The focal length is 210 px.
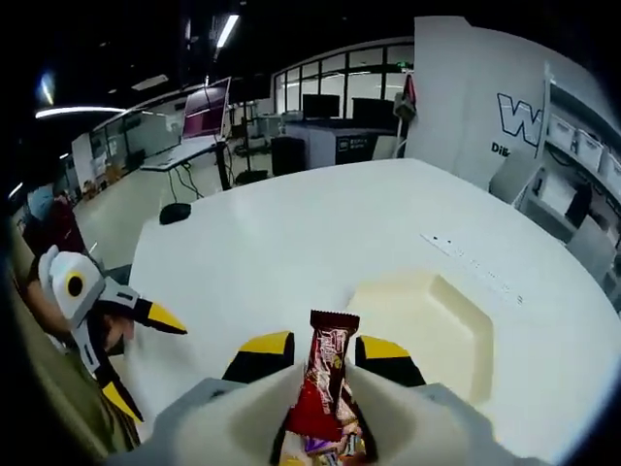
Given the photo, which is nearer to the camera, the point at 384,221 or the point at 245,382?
the point at 245,382

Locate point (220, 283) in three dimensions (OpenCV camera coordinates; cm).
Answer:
(-15.3, 6.1, 28.1)

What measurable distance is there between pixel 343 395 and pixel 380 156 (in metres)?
2.532

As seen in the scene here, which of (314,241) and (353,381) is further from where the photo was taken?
(314,241)

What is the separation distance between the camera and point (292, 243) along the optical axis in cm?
35.9

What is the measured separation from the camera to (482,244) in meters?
0.366

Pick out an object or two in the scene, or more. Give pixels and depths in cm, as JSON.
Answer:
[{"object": "tray", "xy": [437, 335], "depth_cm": 21.1}, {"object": "bar", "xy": [327, 374], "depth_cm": 11.3}]

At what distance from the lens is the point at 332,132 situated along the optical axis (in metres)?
1.901

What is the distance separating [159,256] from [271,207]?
279mm

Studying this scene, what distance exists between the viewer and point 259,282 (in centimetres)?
28.8

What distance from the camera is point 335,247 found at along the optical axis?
35.3 centimetres

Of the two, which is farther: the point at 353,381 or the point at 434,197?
the point at 434,197

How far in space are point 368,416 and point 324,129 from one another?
2.325 meters

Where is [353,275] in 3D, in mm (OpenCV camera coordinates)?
(48, 47, 302)

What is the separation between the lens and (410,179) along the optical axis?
65.8 centimetres

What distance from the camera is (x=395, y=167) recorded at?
75.9cm

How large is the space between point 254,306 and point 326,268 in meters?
0.122

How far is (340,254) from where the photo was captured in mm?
337
